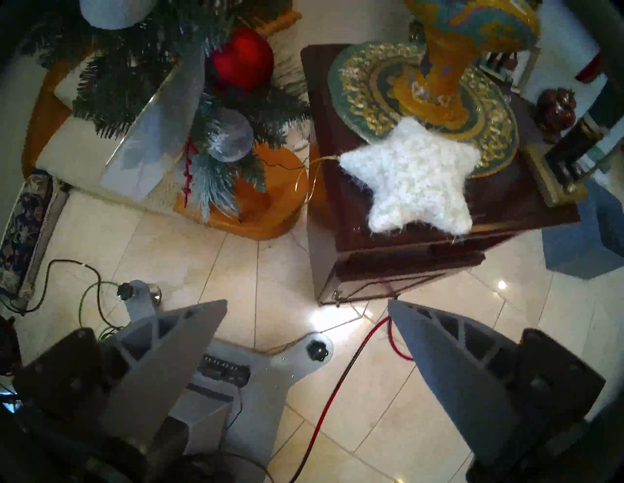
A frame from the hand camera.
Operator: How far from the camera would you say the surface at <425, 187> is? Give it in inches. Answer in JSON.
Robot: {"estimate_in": 7.0}
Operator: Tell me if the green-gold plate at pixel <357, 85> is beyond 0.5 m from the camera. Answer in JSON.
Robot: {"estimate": false}
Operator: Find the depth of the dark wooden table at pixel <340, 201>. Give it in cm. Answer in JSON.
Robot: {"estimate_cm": 22.0}
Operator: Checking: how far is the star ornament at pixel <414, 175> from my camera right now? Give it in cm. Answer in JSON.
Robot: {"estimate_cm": 18.0}
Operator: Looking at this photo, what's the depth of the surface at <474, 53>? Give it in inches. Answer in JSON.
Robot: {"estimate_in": 6.9}
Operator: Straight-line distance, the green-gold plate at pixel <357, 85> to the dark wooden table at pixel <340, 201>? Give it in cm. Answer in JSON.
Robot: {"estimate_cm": 16.6}
